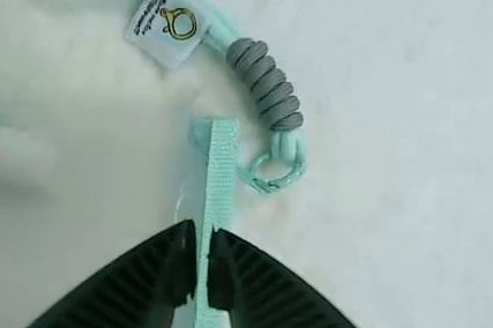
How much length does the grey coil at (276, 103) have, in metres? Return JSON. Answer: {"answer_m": 0.043}
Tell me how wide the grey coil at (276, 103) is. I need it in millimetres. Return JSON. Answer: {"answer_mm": 16}
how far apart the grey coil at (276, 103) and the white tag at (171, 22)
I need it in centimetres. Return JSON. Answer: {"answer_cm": 5.7}
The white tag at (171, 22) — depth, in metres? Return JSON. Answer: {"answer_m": 0.221}
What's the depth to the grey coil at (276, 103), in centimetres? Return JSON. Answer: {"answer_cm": 21.1}
